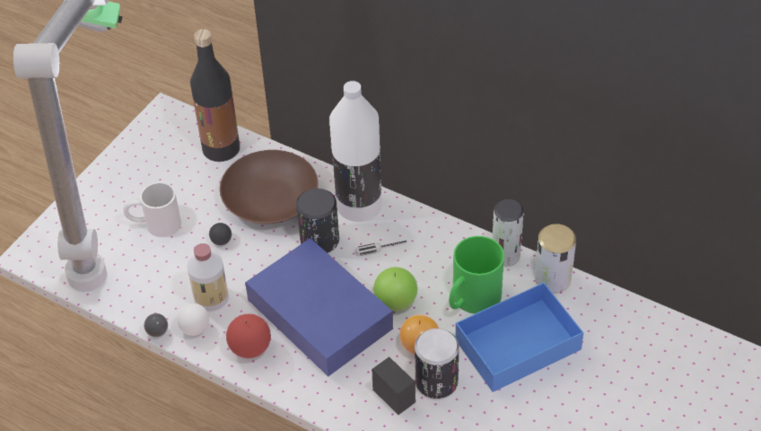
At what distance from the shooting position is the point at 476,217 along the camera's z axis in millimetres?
3239

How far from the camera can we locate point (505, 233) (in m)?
2.507

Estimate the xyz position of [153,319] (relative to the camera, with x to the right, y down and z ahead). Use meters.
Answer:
(-0.399, 0.182, 2.471)

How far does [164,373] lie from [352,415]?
1167mm

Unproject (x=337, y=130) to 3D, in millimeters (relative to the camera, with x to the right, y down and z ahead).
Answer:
(-76, -150, 2491)

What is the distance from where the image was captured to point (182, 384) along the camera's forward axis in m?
3.417

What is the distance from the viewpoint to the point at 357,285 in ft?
8.174

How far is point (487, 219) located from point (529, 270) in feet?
2.150

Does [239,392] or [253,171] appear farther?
[253,171]

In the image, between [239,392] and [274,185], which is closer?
[239,392]

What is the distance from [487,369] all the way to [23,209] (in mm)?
1851

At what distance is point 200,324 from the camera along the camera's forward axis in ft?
8.082

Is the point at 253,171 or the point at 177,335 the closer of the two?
the point at 177,335

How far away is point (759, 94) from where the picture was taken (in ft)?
8.334

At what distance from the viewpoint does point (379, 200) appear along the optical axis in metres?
2.651

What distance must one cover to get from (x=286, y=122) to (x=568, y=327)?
1.150m

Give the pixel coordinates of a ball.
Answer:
(220, 233)

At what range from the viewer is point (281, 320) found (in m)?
2.462

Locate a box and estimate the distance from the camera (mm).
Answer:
(393, 385), 2338 mm
